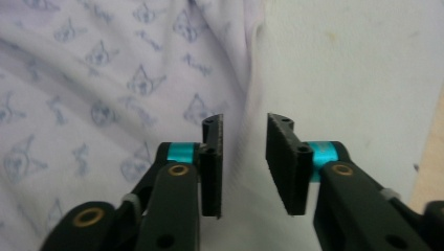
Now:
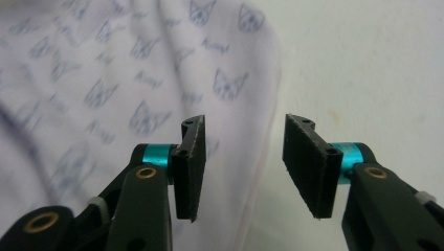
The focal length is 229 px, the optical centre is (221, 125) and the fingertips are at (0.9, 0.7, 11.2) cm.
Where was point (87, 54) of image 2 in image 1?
[86, 12]
